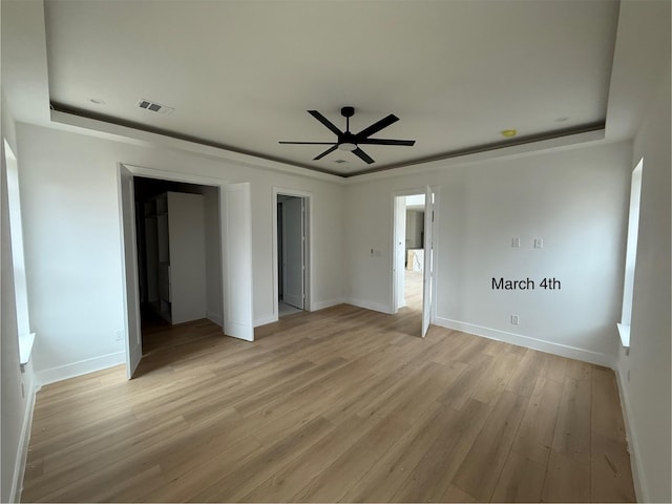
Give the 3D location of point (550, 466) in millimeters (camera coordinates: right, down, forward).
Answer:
(1397, 1397, 1854)

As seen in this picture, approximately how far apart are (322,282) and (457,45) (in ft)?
14.4

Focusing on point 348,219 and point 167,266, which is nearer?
point 167,266

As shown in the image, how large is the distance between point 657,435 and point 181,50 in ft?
11.3

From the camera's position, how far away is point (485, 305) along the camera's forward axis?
4.10 m

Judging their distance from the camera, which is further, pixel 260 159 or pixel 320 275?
pixel 320 275

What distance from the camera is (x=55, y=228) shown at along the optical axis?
282cm

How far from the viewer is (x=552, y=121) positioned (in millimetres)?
3010

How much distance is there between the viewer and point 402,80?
7.32 feet

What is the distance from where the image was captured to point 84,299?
300cm

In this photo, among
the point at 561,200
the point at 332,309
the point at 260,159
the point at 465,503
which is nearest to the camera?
the point at 465,503

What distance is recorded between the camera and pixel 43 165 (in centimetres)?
274

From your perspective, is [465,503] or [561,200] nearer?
[465,503]

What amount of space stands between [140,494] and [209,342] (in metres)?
2.30

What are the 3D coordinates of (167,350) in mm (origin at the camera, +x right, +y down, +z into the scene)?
(-2126, 1239, 3596)

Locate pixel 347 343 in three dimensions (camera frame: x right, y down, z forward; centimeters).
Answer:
(15, 124, 384)

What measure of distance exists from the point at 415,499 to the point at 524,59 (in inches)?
113

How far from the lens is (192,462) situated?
187 centimetres

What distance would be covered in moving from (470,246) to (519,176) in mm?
1090

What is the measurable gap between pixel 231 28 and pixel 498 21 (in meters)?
1.53

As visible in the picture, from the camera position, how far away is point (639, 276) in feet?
6.77

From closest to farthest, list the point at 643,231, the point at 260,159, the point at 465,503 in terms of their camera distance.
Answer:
the point at 465,503
the point at 643,231
the point at 260,159

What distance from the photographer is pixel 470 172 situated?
4152mm
